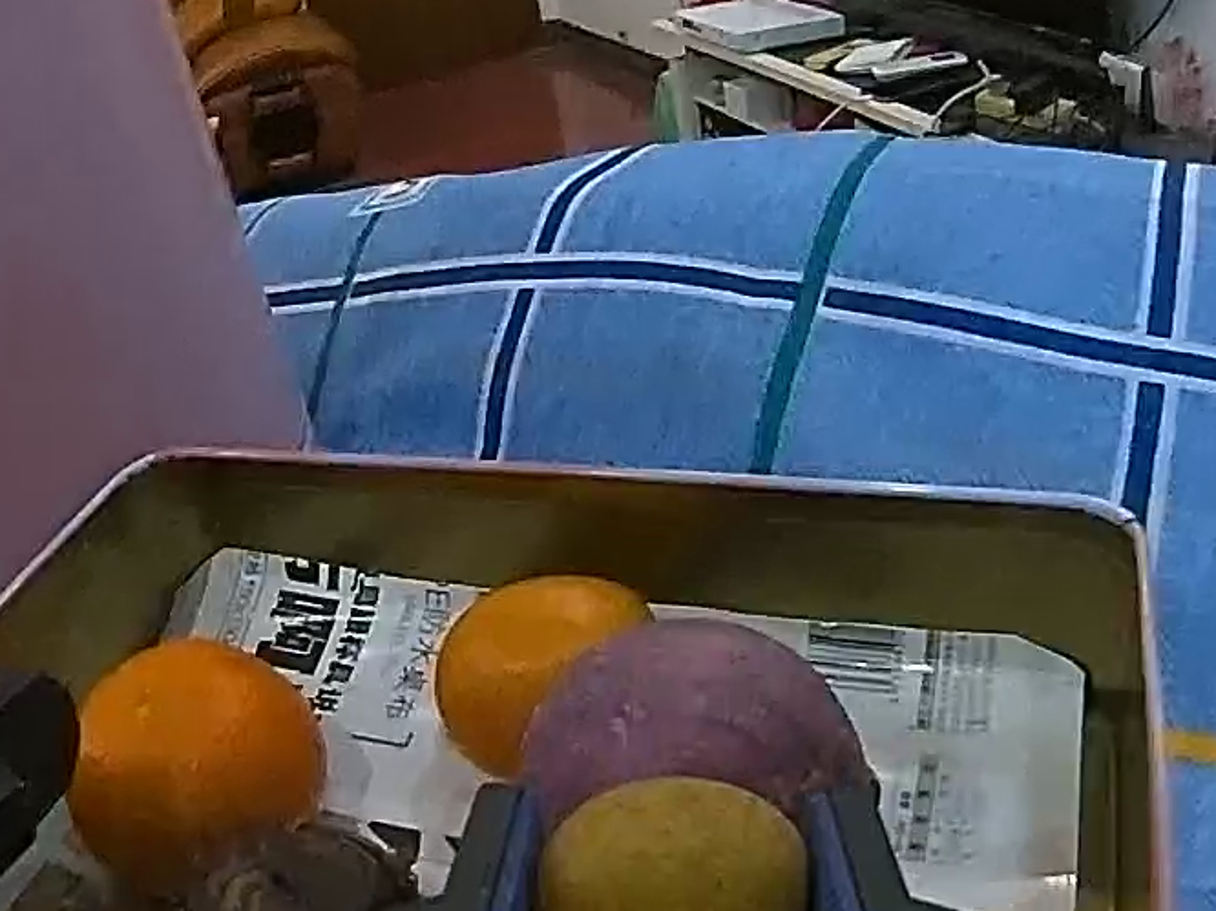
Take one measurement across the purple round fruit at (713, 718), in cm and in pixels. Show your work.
Actual span ≈ 4.2 cm
Edges: (530, 724), (846, 715)
Apparent span = sqrt((846 - 530)^2 + (724 - 715)^2) = 316 px
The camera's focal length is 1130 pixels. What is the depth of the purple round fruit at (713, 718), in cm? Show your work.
Depth = focal length * actual span / apparent span = 1130 * 4.2 / 316 = 15.0 cm
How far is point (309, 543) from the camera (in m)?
0.23
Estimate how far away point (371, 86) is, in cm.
394.0
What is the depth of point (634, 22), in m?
3.37
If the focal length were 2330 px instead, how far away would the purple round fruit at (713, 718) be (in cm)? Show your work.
Depth = focal length * actual span / apparent span = 2330 * 4.2 / 316 = 31.0 cm
